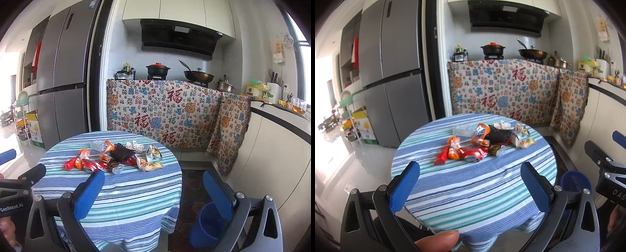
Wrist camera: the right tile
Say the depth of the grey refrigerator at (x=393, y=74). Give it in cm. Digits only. 76
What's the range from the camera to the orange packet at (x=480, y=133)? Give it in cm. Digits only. 41
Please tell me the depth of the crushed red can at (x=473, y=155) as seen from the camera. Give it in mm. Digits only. 369
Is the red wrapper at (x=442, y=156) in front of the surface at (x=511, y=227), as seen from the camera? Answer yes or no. No
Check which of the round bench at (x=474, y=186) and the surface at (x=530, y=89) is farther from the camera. surface at (x=530, y=89)
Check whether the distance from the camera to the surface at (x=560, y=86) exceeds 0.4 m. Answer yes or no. Yes
